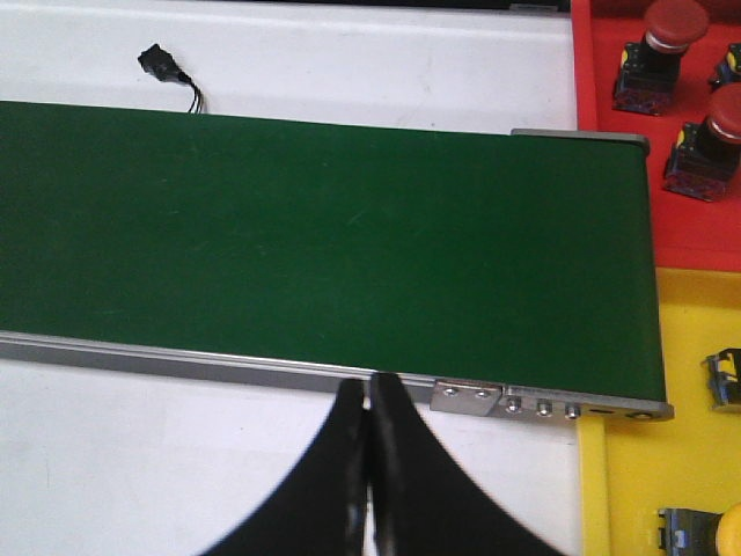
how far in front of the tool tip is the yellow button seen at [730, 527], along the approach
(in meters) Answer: 0.089 meters.
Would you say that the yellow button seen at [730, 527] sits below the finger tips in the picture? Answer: Yep.
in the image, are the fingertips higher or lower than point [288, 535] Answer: Higher.
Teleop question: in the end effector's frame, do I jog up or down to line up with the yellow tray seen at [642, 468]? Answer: Down.
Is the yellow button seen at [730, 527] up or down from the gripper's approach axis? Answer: Down.
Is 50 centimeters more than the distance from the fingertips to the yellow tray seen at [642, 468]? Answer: Yep.
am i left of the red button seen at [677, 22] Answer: Yep.
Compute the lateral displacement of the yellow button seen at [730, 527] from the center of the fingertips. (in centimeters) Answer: 14.9 centimeters to the right.
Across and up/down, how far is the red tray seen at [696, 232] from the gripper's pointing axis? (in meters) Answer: 0.212 meters to the right, 0.042 meters down.
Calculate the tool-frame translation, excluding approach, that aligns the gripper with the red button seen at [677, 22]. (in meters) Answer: 0.188 meters to the right, 0.086 meters up.
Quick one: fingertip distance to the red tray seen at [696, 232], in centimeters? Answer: 34.3 centimeters.
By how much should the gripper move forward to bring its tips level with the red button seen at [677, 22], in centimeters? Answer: 29.1 centimeters.
